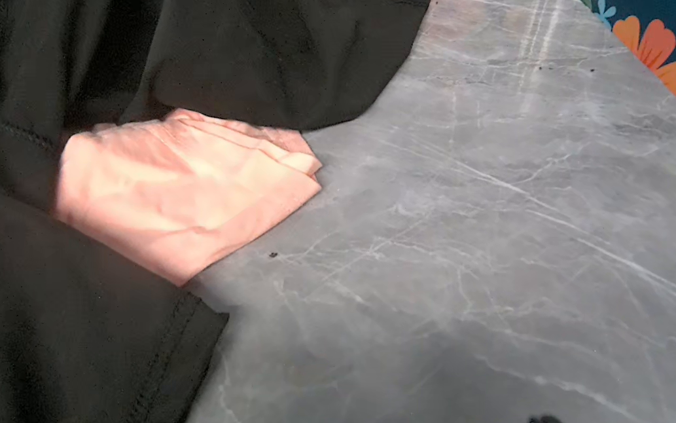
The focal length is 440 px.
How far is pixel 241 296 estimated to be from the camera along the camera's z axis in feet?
0.660

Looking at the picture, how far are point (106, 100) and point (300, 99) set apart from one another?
110 millimetres

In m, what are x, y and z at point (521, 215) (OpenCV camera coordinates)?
(0.090, 0.001, 0.228)

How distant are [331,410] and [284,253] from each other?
71 millimetres

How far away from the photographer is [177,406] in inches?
6.44

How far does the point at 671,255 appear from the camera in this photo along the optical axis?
21.3 centimetres

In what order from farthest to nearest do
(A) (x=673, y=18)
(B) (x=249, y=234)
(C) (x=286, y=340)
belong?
1. (A) (x=673, y=18)
2. (B) (x=249, y=234)
3. (C) (x=286, y=340)

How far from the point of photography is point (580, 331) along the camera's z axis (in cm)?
19.3

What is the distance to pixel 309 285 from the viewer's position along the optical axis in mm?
205

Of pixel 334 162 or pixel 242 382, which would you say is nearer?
pixel 242 382

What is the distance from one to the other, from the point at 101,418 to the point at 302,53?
20.3cm

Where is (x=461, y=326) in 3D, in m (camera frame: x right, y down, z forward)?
(0.051, 0.045, 0.194)

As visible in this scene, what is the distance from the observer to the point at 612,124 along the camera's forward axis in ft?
0.870

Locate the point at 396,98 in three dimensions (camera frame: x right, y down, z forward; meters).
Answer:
(0.037, -0.069, 0.283)

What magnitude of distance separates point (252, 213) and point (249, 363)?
0.070 meters

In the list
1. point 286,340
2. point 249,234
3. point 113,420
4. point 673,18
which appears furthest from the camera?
point 673,18

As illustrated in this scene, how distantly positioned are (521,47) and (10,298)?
330mm

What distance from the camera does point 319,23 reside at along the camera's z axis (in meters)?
0.269

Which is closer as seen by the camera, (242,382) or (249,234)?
(242,382)

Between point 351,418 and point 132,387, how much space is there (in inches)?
3.31

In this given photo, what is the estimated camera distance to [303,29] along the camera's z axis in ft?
0.894

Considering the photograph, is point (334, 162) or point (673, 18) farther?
point (673, 18)

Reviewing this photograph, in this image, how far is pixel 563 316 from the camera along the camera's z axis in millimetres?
197
